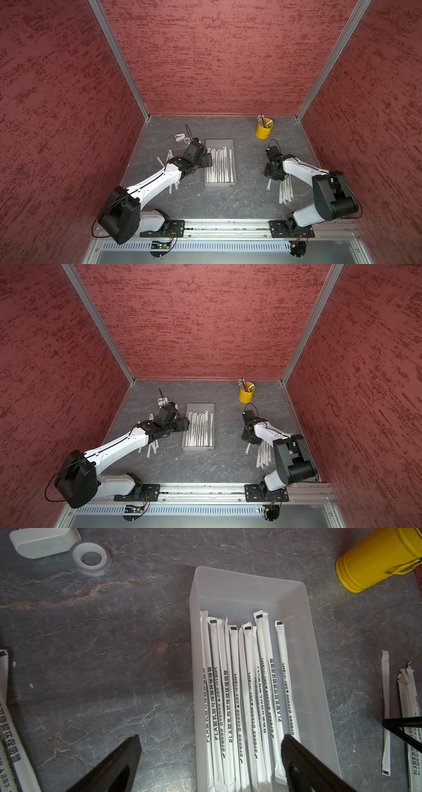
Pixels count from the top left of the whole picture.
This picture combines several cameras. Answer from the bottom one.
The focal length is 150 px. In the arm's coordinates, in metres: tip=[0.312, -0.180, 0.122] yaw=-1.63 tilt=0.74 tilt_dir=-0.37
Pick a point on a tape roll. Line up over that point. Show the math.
Tape roll: pixel (91, 558)
Where the gripper would land: (186, 717)
Offset right in the picture: about -0.139 m
Offset up in the picture: about 0.201 m
Picture right, in the arm's axes = (cos(yaw), sin(yaw)) = (cos(-1.63), sin(-1.63)) = (-0.059, -0.998)
Picture up, in the arm's axes = (-sin(yaw), cos(yaw)) = (0.998, -0.059)
Move = offset right * picture right + offset up * picture up = -0.139 * (-0.059, -0.998) + 0.201 * (0.998, -0.059) = (0.209, 0.127) m
Goal = tip + move = (0.312, -0.180) + (0.209, 0.127) = (0.521, -0.053) m
Distance to move = sqrt(0.209^2 + 0.127^2) = 0.245 m
Lined up before the move (within 0.02 m)? 0.245 >= 0.02, so no
